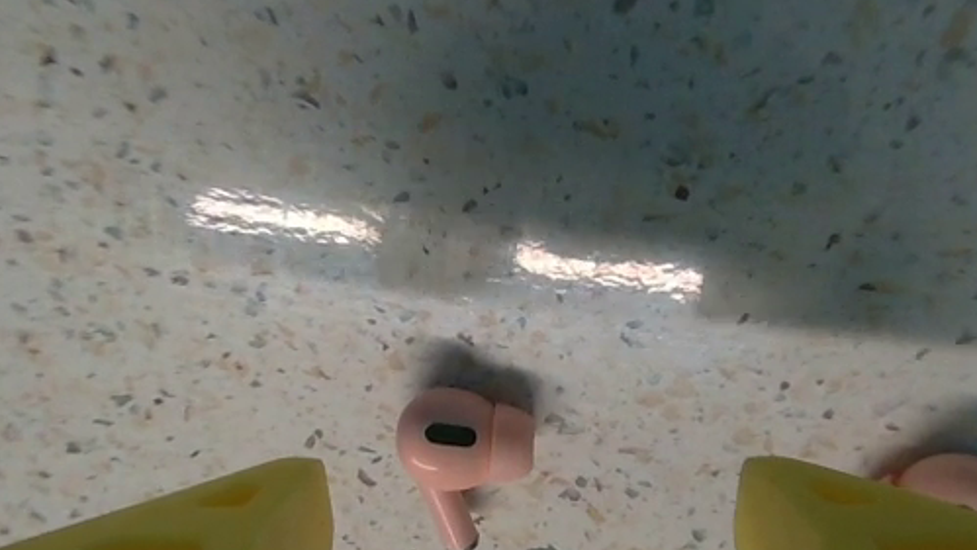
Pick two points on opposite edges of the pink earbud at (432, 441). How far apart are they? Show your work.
Real span ≈ 1.7 cm
Edge pixels: (399, 417), (489, 482)
Apparent span = sqrt((489 - 399)^2 + (482 - 417)^2) = 111 px
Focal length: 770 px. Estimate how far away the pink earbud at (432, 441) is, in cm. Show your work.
Distance from the camera = focal length * real span / apparent span = 770 * 1.7 / 111 = 11.8 cm
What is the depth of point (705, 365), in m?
0.12
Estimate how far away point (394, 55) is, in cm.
10.4
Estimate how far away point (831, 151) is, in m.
0.10
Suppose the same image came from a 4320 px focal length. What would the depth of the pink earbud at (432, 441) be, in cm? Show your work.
Distance from the camera = focal length * real span / apparent span = 4320 * 1.7 / 111 = 66.2 cm
